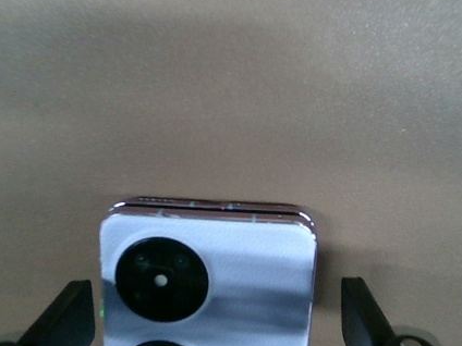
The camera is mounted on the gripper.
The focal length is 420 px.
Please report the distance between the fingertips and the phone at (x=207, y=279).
Close to 0.022 m.

